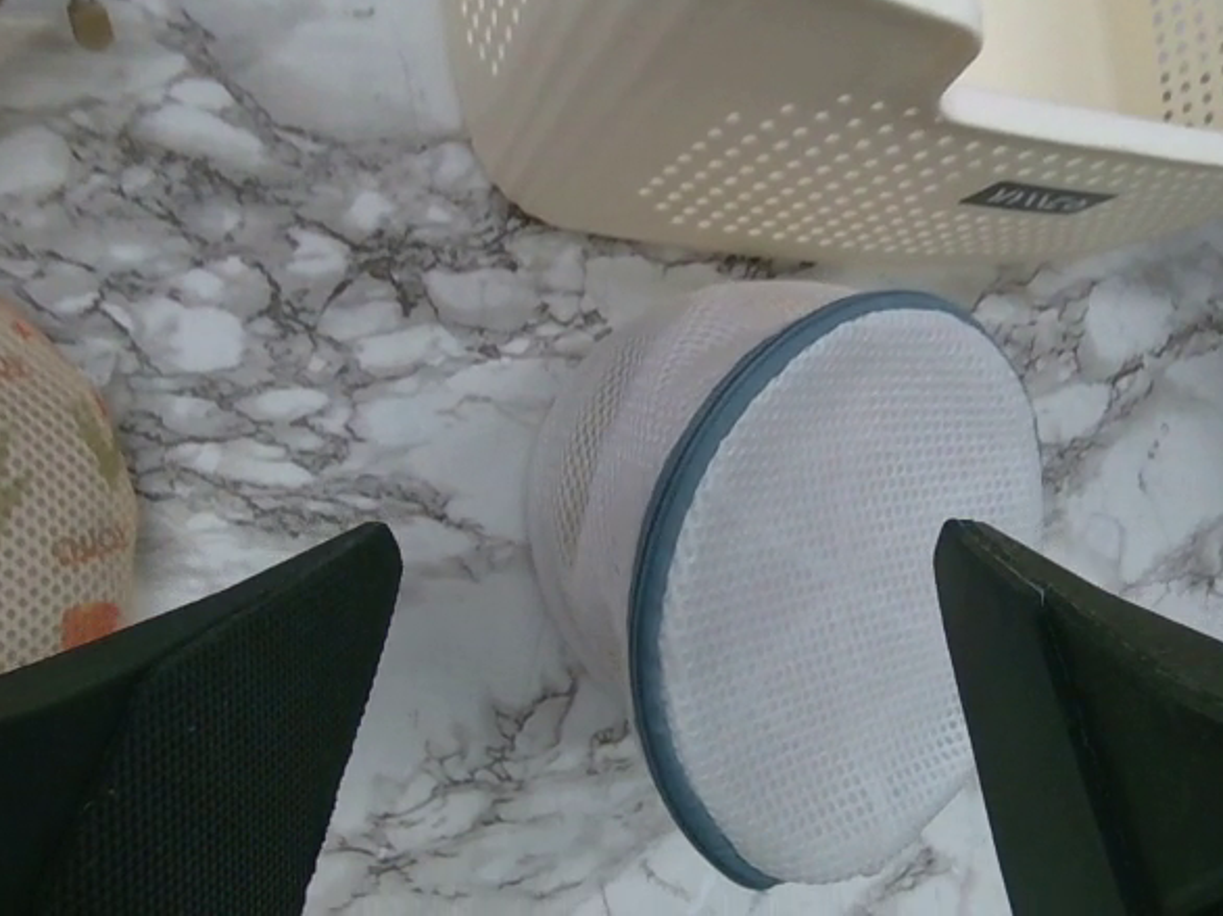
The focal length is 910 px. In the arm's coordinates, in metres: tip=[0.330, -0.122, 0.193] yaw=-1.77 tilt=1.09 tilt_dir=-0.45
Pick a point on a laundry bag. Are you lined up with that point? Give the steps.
Laundry bag: at (789, 424)
Spot straight below the gripper: (453, 556)
Gap right in the image ≈ 0.055 m
Gap up in the image ≈ 0.030 m
Image right, in the arm's axes = (cos(yaw), sin(yaw)) = (cos(-1.77), sin(-1.77)) = (-0.198, -0.980)
Image up, in the arm's axes = (-sin(yaw), cos(yaw)) = (0.980, -0.198)
Move = gap right * image right + gap up * image up = 0.055 * (-0.198, -0.980) + 0.030 * (0.980, -0.198) = (0.019, -0.060) m
New position = tip + move = (0.330, -0.122) + (0.019, -0.060) = (0.349, -0.182) m
Length of the move = sqrt(0.019^2 + (-0.060)^2) = 0.063 m
Lined up (within 0.02 m)? 0.063 >= 0.02, so no
